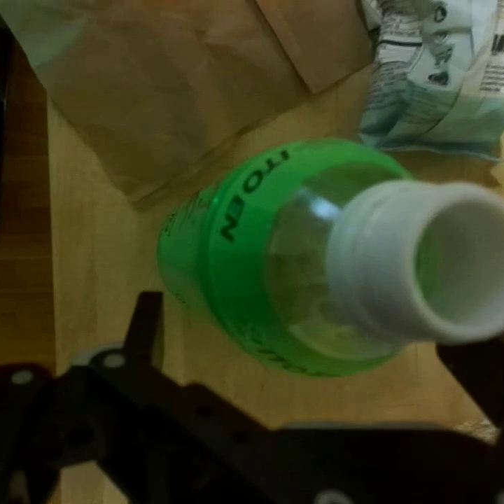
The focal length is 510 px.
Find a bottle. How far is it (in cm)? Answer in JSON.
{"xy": [346, 261], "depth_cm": 9.4}
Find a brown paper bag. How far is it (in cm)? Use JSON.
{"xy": [166, 72], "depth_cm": 26.0}
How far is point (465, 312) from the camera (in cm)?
8.6
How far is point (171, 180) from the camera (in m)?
0.271
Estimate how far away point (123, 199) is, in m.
0.272
